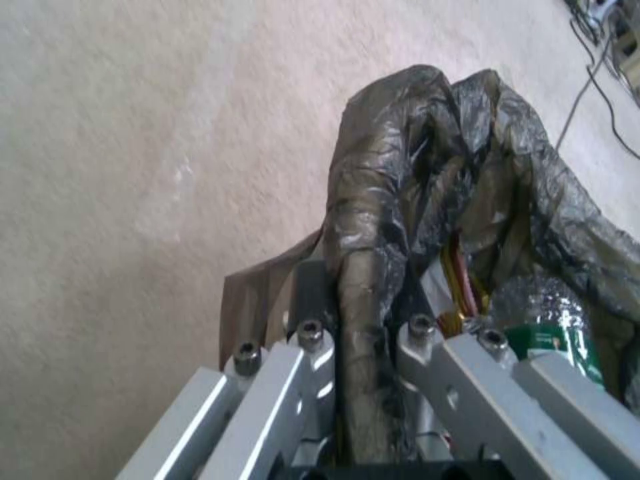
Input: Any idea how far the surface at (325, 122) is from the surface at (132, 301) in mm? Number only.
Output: 354
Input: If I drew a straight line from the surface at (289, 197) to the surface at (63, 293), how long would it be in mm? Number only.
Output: 273
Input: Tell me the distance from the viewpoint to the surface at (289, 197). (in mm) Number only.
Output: 472
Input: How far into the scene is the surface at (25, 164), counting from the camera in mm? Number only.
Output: 340
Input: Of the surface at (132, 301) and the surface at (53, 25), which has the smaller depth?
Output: surface at (132, 301)
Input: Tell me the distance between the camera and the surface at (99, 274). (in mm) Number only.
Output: 338
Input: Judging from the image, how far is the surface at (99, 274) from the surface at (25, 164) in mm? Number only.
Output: 117
